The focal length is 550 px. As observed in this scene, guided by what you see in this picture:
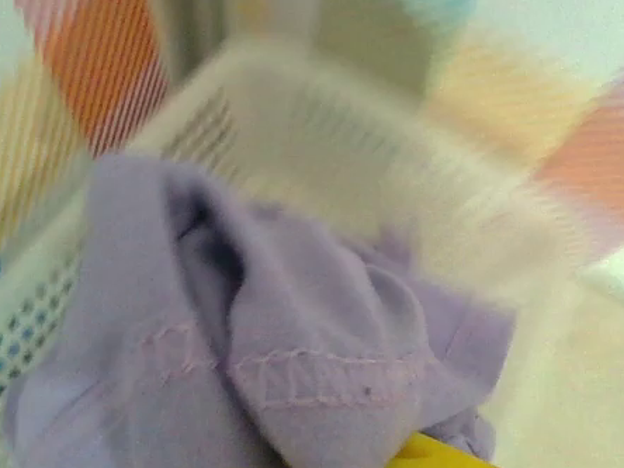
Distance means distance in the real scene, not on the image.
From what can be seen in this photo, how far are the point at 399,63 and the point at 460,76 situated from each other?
0.133 ft

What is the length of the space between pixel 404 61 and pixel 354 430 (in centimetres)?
32.4

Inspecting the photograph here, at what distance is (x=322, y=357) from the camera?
0.215 ft

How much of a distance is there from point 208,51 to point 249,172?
93 mm

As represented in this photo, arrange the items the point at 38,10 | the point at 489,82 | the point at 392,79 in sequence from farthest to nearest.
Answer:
the point at 392,79 → the point at 489,82 → the point at 38,10

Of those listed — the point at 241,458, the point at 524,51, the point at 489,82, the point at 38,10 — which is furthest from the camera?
the point at 489,82

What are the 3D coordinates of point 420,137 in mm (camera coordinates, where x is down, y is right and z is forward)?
(-62, 70, 351)

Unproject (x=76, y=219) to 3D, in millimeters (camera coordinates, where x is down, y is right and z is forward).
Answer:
(-8, -129, 310)

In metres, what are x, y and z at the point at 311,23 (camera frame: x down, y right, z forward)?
(-0.139, 0.000, 0.366)

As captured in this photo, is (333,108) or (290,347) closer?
(290,347)

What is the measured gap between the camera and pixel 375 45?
355mm

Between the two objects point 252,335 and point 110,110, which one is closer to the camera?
point 252,335

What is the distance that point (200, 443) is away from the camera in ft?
0.208

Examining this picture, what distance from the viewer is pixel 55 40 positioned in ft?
0.946

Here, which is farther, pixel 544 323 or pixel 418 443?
pixel 544 323

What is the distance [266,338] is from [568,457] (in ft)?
1.288

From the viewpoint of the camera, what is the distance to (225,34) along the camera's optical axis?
391mm

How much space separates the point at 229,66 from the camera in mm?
358

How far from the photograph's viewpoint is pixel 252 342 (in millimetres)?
67

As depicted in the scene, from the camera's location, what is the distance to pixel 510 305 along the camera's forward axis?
344mm

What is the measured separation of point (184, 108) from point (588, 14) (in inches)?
9.11

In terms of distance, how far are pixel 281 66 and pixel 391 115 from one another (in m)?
0.080

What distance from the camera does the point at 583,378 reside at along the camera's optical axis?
0.403 meters
